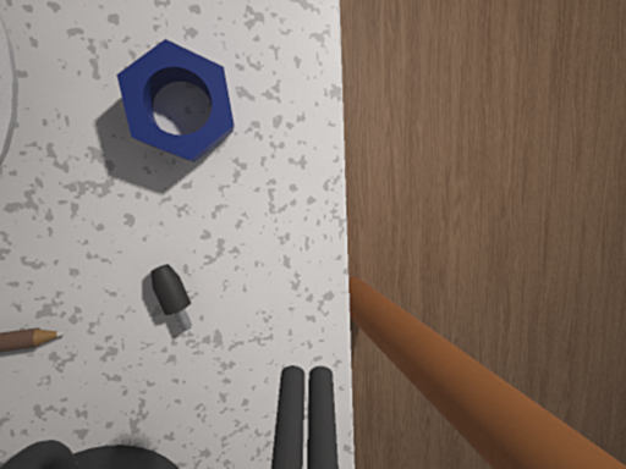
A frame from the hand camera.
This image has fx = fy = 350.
In a straight line, how far is the plug from the fingertips? Use a full sentence.
=> The Euclidean distance from the gripper fingertips to the plug is 87 millimeters.
What horizontal-and-vertical displacement aligns the gripper with the nut? Use a full sentence.
=> In the plane normal to the approach direction, the tool must move to align with the nut by 57 millimeters left and 69 millimeters up.
Compute the lateral displacement of the surface at (298, 335) from the center of the fingertips. Use a full sentence.
=> The TCP must translate sideways to align with the surface at (298, 335), by 6 millimeters left.
Tell me the sideways offset of the surface at (173, 44) relative to the end effector. Use a full sentence.
=> For the fingers to line up with the surface at (173, 44), the hand should shift 51 millimeters left.
In the gripper's own frame, where vertically is the surface at (173, 44) compared with the gripper's line of pointing? Use a full sentence.
=> In the end effector frame, the vertical misalignment between the approach axis and the surface at (173, 44) is 79 millimeters up.
What's the left-right, up-down, front-back correction to get the jaws on the surface at (180, 447)? Use a full sentence.
=> The move that takes the tool tip to the surface at (180, 447), in its own frame, is 65 millimeters left, 100 millimeters down and 44 millimeters forward.
